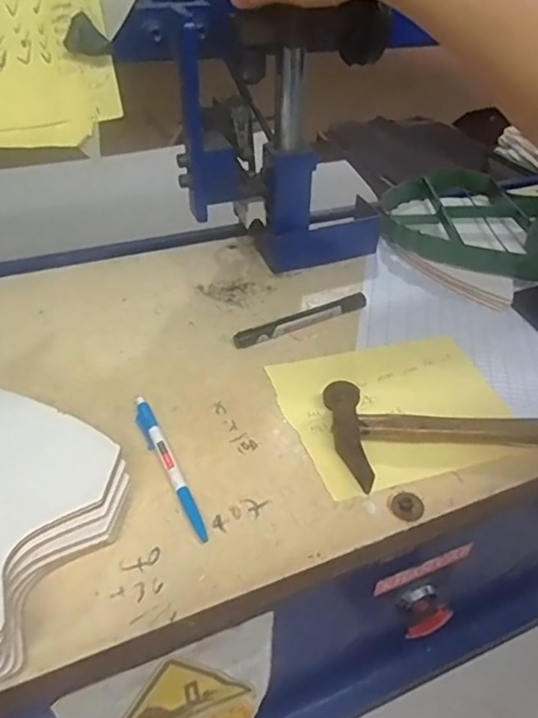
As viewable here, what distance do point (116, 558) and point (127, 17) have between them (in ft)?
1.43

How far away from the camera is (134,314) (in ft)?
1.87

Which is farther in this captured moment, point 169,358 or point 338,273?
point 338,273

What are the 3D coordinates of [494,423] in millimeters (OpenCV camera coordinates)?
(177, 50, 443)

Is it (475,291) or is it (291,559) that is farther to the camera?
(475,291)

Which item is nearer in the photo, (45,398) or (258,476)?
(258,476)

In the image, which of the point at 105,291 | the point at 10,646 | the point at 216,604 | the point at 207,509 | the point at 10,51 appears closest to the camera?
the point at 10,646

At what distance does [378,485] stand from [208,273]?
0.31m

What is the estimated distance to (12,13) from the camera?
0.45m

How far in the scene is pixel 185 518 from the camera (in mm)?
403

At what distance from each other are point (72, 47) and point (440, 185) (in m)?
0.55

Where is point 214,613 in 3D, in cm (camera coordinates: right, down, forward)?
(-3.2, 15.1, 35.4)

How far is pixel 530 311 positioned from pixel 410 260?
0.14 metres

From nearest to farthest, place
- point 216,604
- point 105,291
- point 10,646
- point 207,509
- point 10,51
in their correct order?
1. point 10,646
2. point 216,604
3. point 207,509
4. point 10,51
5. point 105,291

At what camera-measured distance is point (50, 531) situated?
1.160 ft

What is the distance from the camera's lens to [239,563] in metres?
0.38

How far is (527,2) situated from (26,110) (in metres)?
0.41

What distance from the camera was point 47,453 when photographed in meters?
0.39

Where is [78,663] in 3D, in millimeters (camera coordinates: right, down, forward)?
(-104, 167, 334)

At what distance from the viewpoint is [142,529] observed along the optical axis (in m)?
0.40

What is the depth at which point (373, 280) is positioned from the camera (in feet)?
2.05

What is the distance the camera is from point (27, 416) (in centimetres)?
40.9

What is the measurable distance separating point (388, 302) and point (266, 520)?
0.939ft
